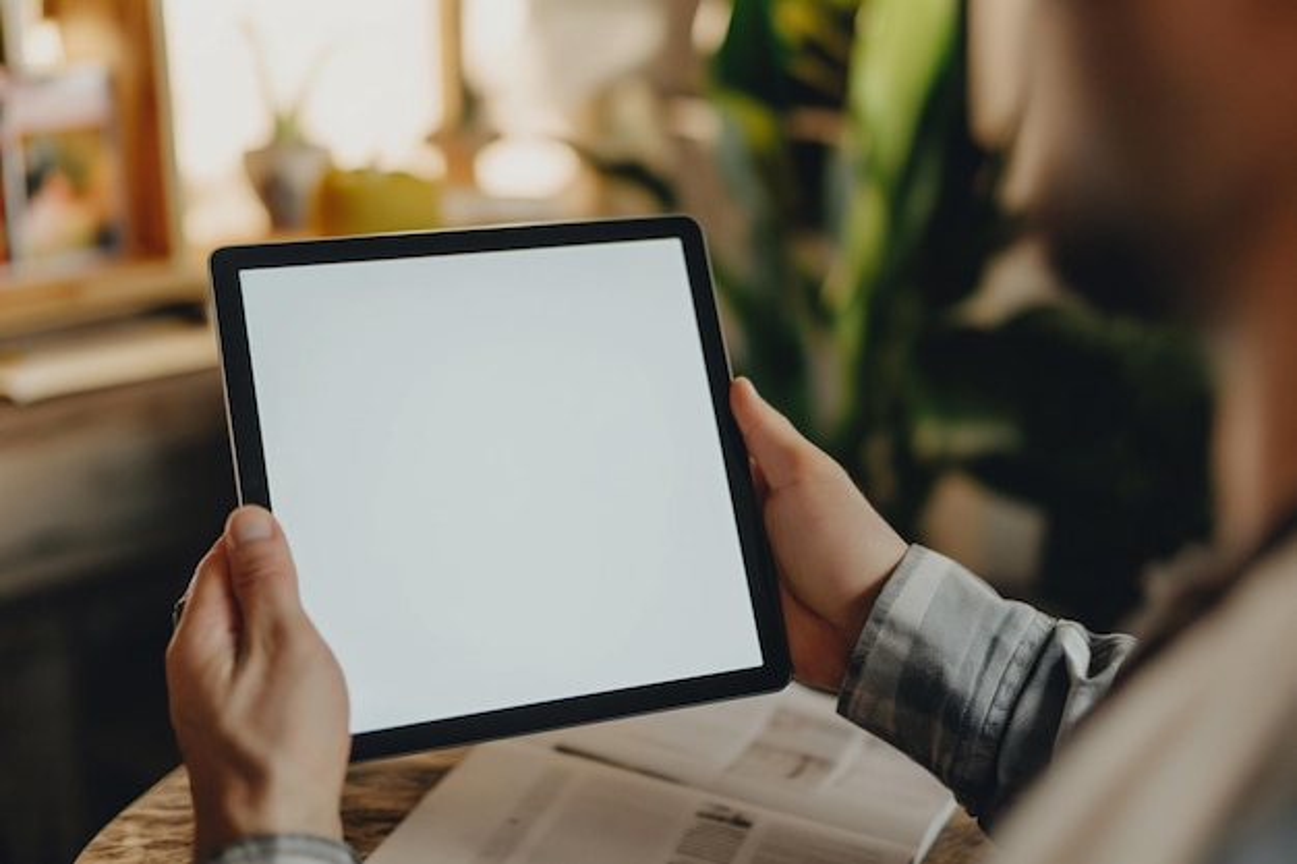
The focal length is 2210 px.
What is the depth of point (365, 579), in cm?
99.1
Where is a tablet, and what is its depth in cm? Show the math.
Location: (502, 471)
Endpoints: (228, 247), (742, 695)
Apparent size = √((742 − 228)² + (695 − 247)²) = 682 px
Physical size ≈ 31.6 cm
Depth = focal length × physical size ÷ apparent size = 2210 × 31.6 ÷ 682 = 102.4 cm
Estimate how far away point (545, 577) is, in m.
1.022
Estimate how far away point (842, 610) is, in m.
1.084
